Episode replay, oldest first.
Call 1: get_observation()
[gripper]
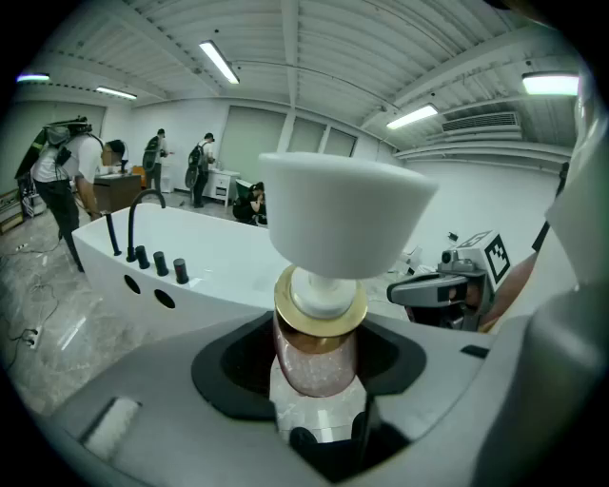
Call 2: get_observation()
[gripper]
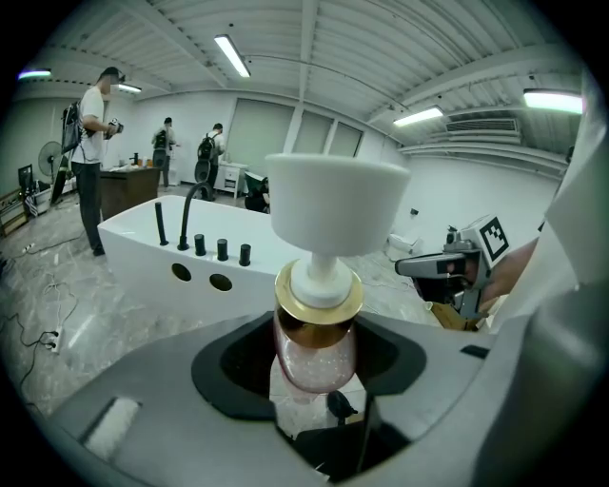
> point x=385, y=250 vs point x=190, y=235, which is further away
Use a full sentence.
Of the two, point x=385, y=250 and point x=190, y=235, the farther is point x=385, y=250.
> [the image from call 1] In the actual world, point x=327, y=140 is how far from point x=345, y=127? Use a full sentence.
The Euclidean distance from point x=327, y=140 to point x=345, y=127 measures 0.57 metres.
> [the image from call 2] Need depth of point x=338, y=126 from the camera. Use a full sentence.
Seen from the camera, point x=338, y=126 lies at a depth of 3.12 metres.
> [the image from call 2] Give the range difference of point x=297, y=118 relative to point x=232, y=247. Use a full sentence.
With point x=232, y=247 set to zero depth, point x=297, y=118 sits at 2.27 metres.
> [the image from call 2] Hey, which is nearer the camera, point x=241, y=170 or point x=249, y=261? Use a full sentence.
Weighing point x=241, y=170 against point x=249, y=261 for camera distance, the nearer is point x=249, y=261.
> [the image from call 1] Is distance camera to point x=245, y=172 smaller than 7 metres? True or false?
True.
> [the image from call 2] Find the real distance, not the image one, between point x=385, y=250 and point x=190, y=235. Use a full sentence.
The Euclidean distance from point x=385, y=250 to point x=190, y=235 measures 3.38 metres.
